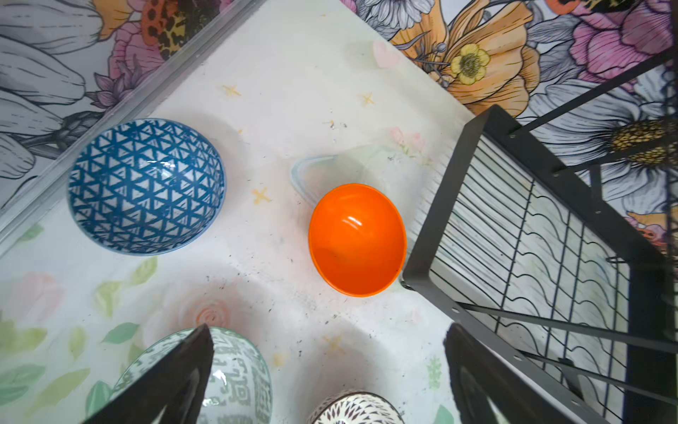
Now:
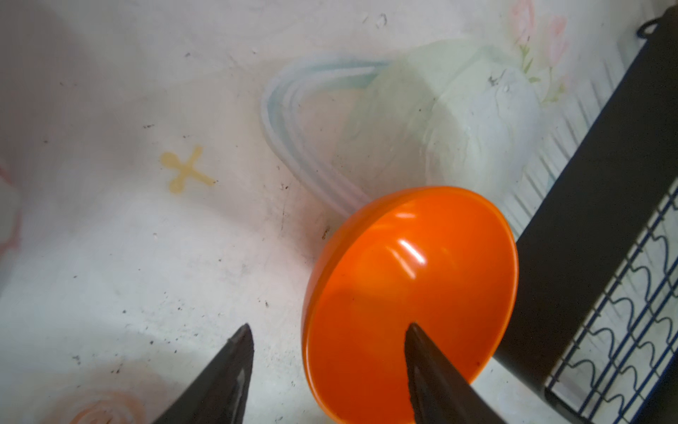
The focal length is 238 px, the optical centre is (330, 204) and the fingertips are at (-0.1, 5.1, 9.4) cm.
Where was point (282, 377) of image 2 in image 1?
[300, 309]
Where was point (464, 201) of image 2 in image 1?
[372, 193]
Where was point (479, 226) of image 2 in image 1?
[381, 206]
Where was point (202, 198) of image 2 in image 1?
[265, 206]
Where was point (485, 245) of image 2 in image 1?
[387, 215]
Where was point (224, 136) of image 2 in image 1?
[275, 183]
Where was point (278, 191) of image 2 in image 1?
[296, 205]
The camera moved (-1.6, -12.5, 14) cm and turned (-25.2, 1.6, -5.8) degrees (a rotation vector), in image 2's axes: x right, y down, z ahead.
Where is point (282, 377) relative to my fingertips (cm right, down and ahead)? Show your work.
In image 1: (300, 309)
Lens distortion: small
With the camera's turn undone = (300, 309) rotated by (25.2, -1.6, 5.8) degrees = (291, 195)
Shift in y = 195 − 377 = -182 px
Pixels from centre = 195 − 204 = -9 px
Depth = (focal length × move down − pixels from centre × move ahead) ÷ shift = (238 × (-12.5) − (-9) × 14) ÷ (-182) = (-2975 − (-126)) ÷ (-182) = -2849 ÷ (-182) = 15.7 cm
Right of the camera ≈ -3.2 cm
Down from the camera ≈ 10.7 cm
Offset = (right, down, depth) − fingertips = (-3.2, 10.7, 15.7) − (-0.1, 5.1, 9.4) = (-3.1, 5.6, 6.3) cm
Between the fingers? no
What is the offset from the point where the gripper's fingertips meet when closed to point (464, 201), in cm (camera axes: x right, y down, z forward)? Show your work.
In image 1: (372, 193)
Lens distortion: small
With the camera's turn undone = (372, 193) rotated by (25.2, -1.6, 5.8) degrees = (377, 84)
Shift in y = 84 − 201 = -117 px
Pixels from centre = 84 − 204 = -120 px
Depth = (focal length × move down − pixels from centre × move ahead) ÷ shift = (238 × (-12.5) − (-120) × 14) ÷ (-117) = (-2975 − (-1680)) ÷ (-117) = -1295 ÷ (-117) = 11.1 cm
Right of the camera = (x − centre x) × depth ÷ focal length = (464 − 330) × 11.1 ÷ 238 = 6.2 cm
Down from the camera = (y − centre y) × depth ÷ focal length = (201 − 204) × 11.1 ÷ 238 = -0.1 cm
Offset = (right, down, depth) − fingertips = (6.2, -0.1, 11.1) − (-0.1, 5.1, 9.4) = (6.3, -5.2, 1.7) cm
Between the fingers? no
